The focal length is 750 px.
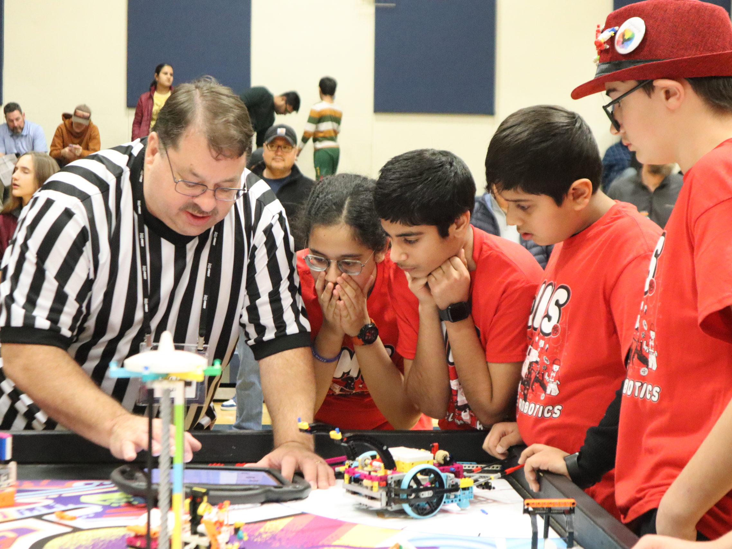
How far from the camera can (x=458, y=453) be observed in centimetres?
171

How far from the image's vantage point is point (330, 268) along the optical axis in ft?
6.43

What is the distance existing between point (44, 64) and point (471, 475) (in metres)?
7.95

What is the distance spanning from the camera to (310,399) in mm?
1845

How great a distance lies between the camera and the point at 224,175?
169 centimetres

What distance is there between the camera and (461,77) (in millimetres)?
7966

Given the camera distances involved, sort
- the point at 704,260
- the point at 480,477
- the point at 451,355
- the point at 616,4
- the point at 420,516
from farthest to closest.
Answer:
the point at 616,4, the point at 451,355, the point at 480,477, the point at 420,516, the point at 704,260

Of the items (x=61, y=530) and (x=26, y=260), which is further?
(x=26, y=260)

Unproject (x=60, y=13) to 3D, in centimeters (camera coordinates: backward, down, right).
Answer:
(-800, -280, -327)

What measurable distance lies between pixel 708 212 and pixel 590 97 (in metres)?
7.29

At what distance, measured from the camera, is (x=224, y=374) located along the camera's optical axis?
4.54 meters

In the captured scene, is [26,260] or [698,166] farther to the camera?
[26,260]

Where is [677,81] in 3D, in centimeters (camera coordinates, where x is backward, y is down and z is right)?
(-122, -32, 51)

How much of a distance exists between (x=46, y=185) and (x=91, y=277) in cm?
26

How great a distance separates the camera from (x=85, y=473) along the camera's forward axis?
153 cm

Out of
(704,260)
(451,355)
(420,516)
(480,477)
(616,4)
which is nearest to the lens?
(704,260)

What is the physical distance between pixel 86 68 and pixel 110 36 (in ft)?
1.45

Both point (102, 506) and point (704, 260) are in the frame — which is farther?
point (102, 506)

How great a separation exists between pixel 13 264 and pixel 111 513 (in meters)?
0.73

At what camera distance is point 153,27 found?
795 cm

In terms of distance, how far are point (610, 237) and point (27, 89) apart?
7.99 metres

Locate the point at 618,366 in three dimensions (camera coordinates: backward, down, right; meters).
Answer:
(-1.53, 0.19, 0.52)

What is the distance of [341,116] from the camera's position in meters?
7.76
